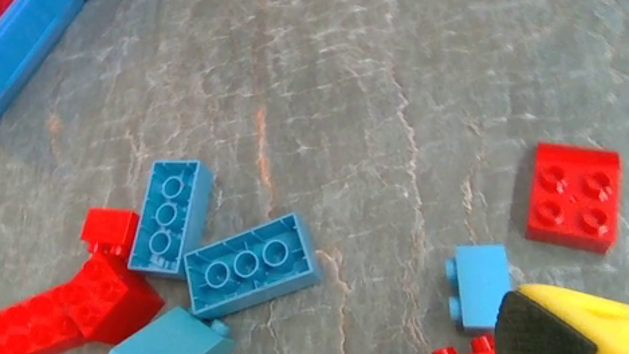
[request] Tell me whether the light blue brick at column 267, row 262 is left or right of the end effector.
[1] left [2] right
[reply] 2
[request] If we only count the gripper's forward direction, how far is the light blue brick at column 267, row 262 from the fingertips?
[1] 2.8 inches [2] 5.2 inches [3] 9.6 inches
[reply] 2
